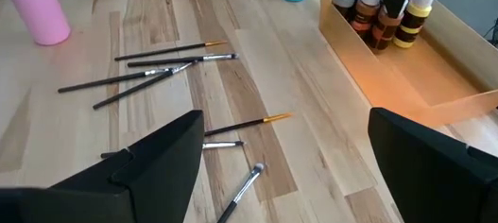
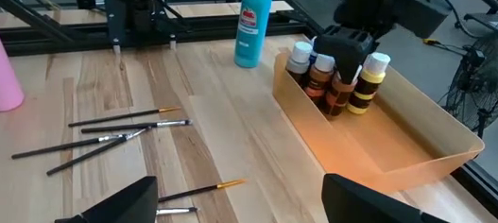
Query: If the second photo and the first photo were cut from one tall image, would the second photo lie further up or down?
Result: up
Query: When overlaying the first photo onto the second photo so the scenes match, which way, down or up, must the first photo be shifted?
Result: down
